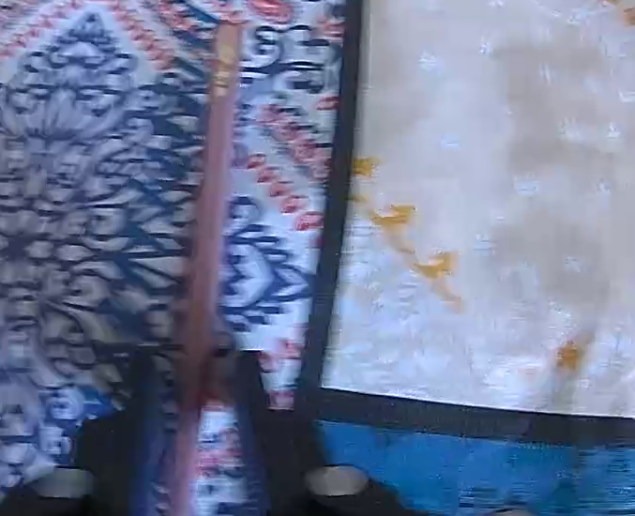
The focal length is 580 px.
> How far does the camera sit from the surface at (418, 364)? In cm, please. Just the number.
12.9
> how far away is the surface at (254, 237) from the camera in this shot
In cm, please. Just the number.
13.3
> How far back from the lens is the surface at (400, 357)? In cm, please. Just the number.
12.9
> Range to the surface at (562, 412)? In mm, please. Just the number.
128
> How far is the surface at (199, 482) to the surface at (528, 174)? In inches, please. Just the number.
4.3
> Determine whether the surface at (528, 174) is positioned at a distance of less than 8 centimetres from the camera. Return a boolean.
False
